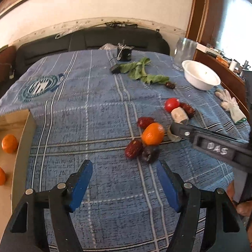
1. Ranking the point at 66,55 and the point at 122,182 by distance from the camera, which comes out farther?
It's the point at 66,55.
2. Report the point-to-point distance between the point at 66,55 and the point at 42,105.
The distance is about 0.391 m.
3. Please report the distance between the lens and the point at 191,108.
Depth: 0.223 m.
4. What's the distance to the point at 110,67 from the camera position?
I'd say 0.328 m.
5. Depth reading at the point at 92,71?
0.333 m or so.
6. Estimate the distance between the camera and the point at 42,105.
The point at 42,105 sits about 0.193 m away.
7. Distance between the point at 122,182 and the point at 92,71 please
approx 0.325 m
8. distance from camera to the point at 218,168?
I'd say 0.157 m.
